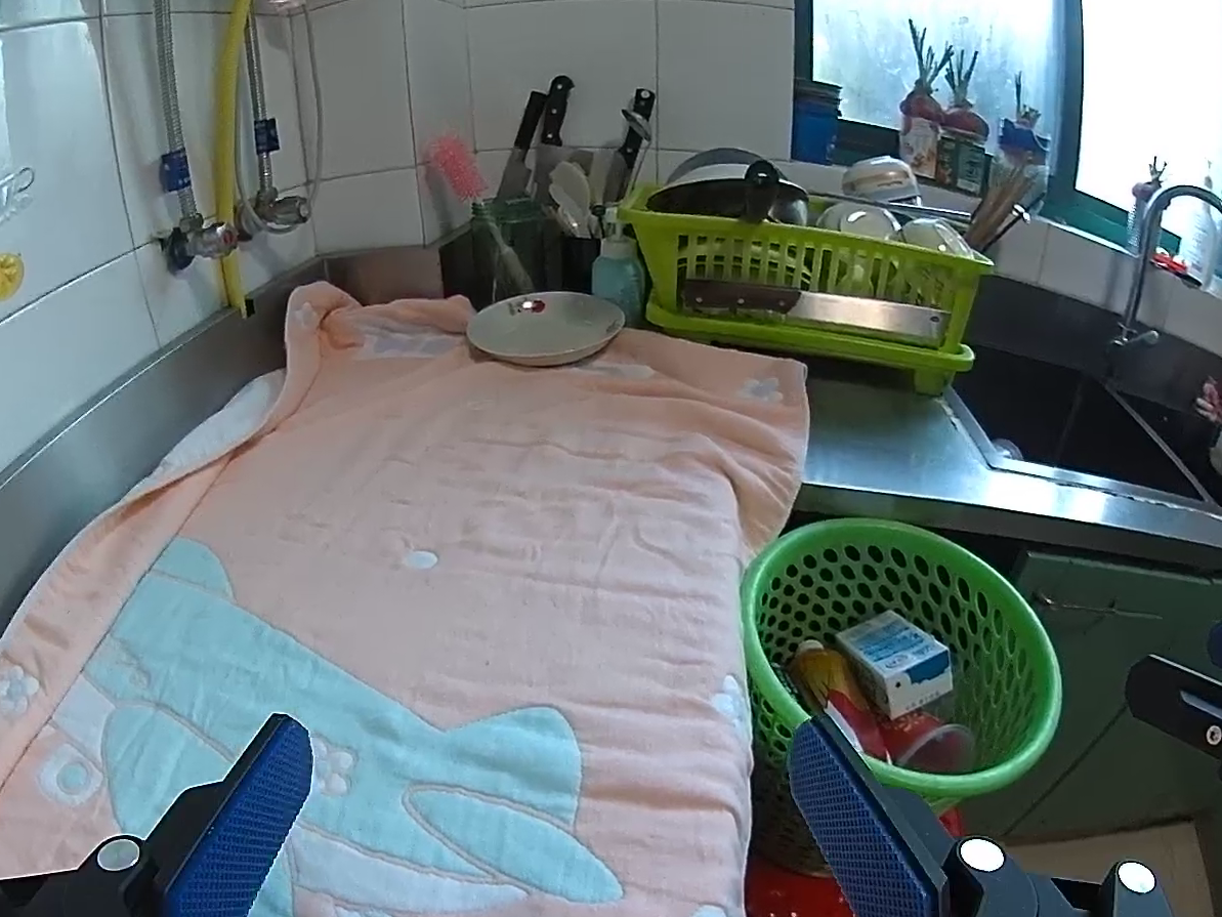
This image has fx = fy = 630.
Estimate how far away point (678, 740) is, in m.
0.314
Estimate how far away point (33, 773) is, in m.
0.282
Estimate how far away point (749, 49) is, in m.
0.660
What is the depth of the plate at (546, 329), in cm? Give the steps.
Physical size ≈ 18.4 cm
Edges: (466, 329), (623, 329)
Size in the image = 623 − 466 = 157 px
Depth = focal length × physical size / size in the image = 630 × 18.4 / 157 = 73.8 cm
